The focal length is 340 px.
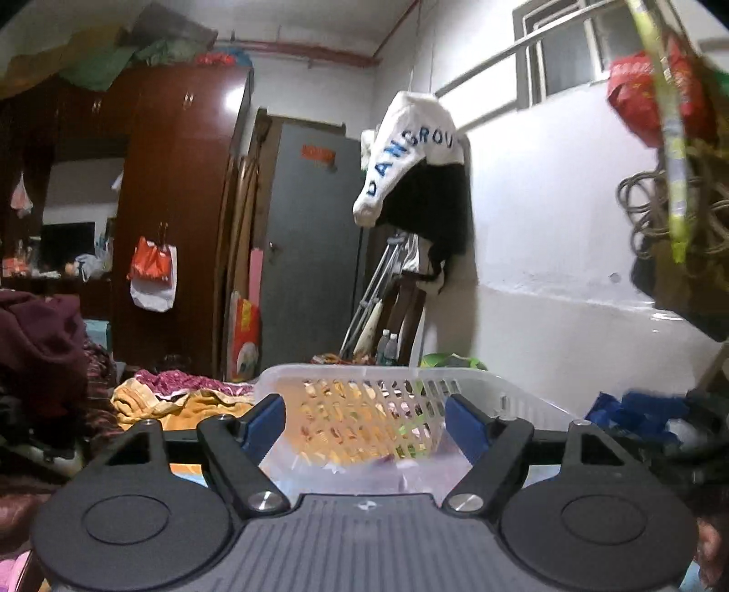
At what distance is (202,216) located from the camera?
1.998 meters

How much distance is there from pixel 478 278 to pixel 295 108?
2346 millimetres

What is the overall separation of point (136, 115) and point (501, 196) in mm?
2408

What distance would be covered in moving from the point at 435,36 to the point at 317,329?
92.51 inches

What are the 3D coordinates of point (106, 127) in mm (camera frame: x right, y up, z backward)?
(-1858, 1410, -1588)

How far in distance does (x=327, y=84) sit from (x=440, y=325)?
2.488 meters

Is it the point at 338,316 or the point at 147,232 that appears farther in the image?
the point at 338,316

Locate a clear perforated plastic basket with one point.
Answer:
[515, 391]

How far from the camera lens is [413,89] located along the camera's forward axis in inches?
72.25

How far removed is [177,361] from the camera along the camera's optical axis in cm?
209.8

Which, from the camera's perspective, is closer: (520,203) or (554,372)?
(554,372)

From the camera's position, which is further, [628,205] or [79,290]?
[79,290]

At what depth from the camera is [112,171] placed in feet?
6.685

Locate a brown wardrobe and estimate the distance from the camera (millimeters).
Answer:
(182,205), 1932 millimeters

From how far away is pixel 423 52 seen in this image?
1.655 metres

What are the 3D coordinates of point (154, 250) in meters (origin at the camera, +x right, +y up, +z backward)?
(-1.382, 0.480, -1.885)

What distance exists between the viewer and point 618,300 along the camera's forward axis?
26.45 inches

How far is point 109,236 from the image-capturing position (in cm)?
210.6

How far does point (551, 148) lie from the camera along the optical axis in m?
0.862
